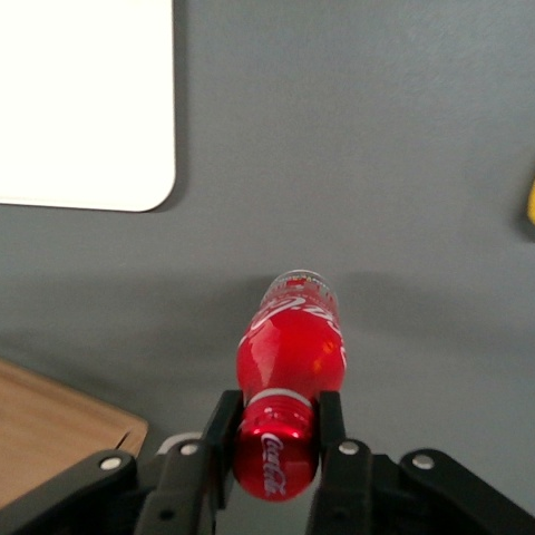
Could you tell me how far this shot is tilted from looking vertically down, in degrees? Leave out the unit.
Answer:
16
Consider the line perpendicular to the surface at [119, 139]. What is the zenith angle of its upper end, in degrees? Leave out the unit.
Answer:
1
